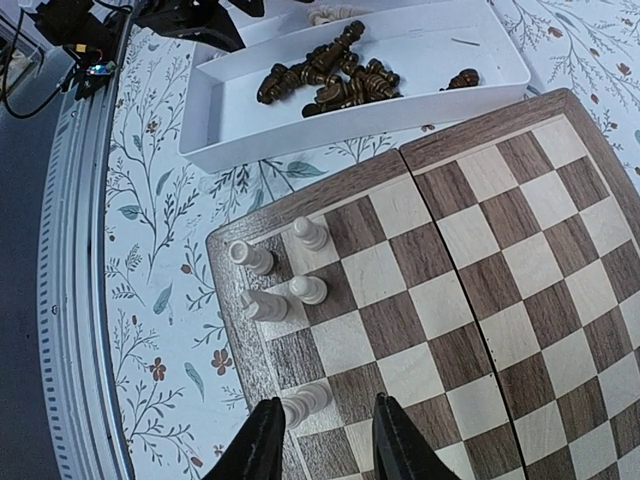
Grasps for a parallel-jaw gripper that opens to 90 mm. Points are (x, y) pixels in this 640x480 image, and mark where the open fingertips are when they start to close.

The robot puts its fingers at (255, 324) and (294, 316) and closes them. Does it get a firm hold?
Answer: Yes

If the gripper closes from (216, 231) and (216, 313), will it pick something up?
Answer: No

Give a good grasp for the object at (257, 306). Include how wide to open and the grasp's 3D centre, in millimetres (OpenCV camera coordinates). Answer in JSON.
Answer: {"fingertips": [[270, 264], [275, 354]], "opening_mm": 53, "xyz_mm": [-28, 41, 191]}

